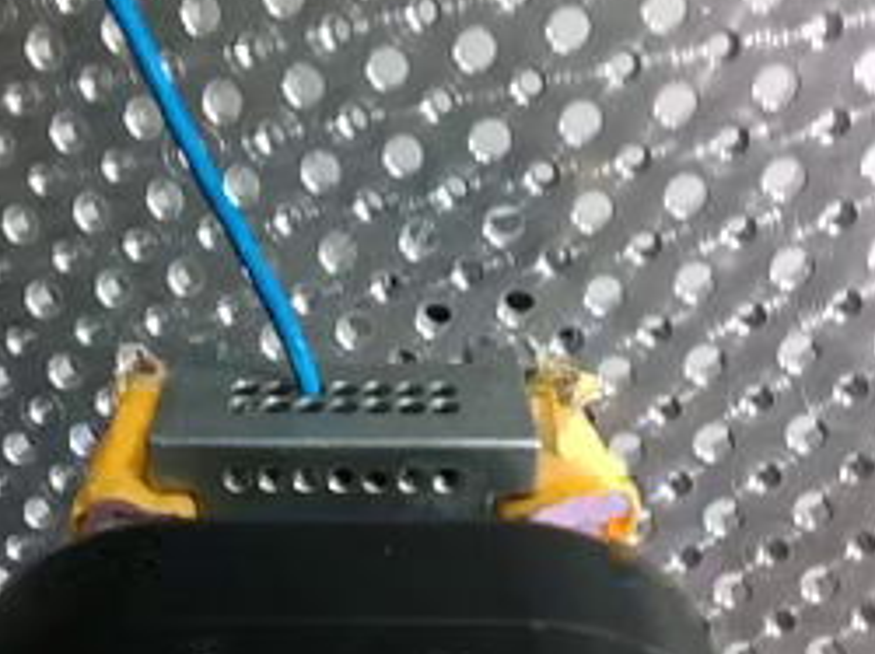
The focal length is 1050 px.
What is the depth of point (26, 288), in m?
0.273
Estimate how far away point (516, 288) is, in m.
0.246
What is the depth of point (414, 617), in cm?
7.9
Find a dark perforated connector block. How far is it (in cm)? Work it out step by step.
Location: (411, 445)
Edge pixels: (151, 448), (536, 439)
Apparent span = sqrt((536 - 151)^2 + (448 - 439)^2) = 385 px
Physical span ≈ 4.2 cm
Depth = focal length * physical span / apparent span = 1050 * 4.2 / 385 = 11.5 cm
